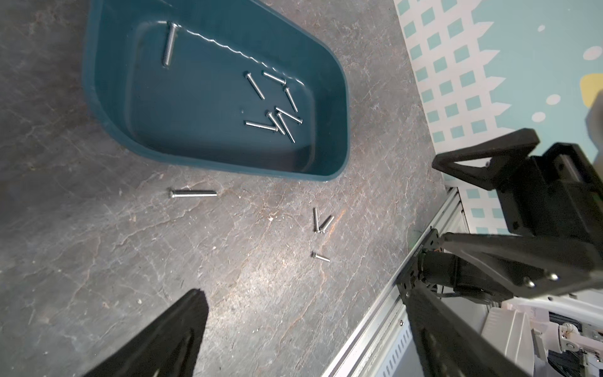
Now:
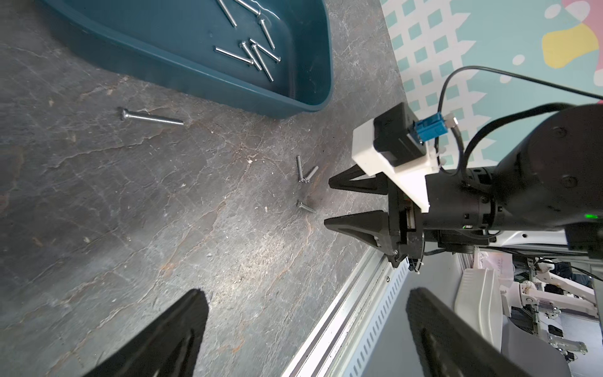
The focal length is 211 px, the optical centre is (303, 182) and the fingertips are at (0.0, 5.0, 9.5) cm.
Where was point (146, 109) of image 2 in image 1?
[188, 186]
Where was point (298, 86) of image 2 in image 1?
[318, 141]
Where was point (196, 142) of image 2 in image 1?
[226, 208]
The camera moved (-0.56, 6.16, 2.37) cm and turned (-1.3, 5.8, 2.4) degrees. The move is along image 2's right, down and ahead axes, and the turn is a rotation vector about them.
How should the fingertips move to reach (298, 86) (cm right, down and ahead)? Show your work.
Same point in image 1: (318, 141)
Lens distortion: small
Without the rotation = (318, 141) rotated by (1.3, -5.8, -2.4) degrees = (295, 136)
Parallax in y = 136 - 86 = 50 px
Pixels from centre = 136 - 182 = -46 px
Depth = (focal length · move down - pixels from centre · move ahead) / parallax = (211 · 6.16 - (-46) · 2.37) / 50 = (1299.76 - (-109.02)) / 50 = 1408.78 / 50 = 28.2 cm
Right of the camera ≈ -0.7 cm
Down from the camera ≈ -12.1 cm
Offset = (right, down, depth) - fingertips = (-0.7, -12.1, 28.2) - (0.0, 5.0, 9.5) = (-0.7, -17.1, 18.7) cm
Would closing now pinch that exact spot? no
